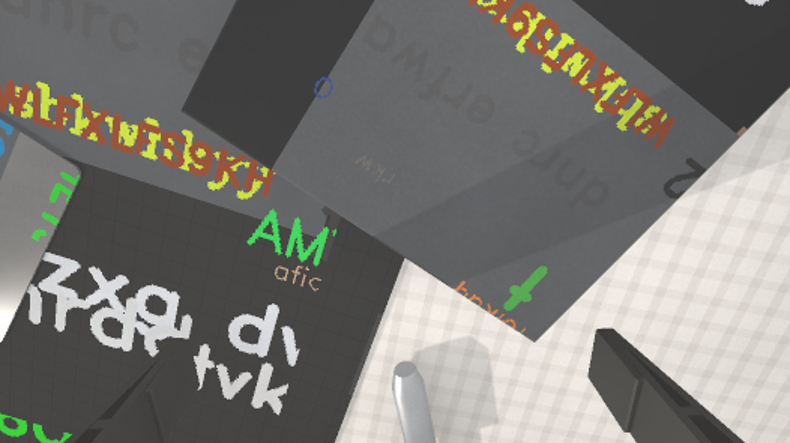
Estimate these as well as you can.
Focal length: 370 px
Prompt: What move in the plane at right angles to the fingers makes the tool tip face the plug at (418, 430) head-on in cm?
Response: right 1.0 / down 5.1

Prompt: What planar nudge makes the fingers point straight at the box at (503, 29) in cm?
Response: right 2.1 / up 7.8

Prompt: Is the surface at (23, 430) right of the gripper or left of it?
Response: left

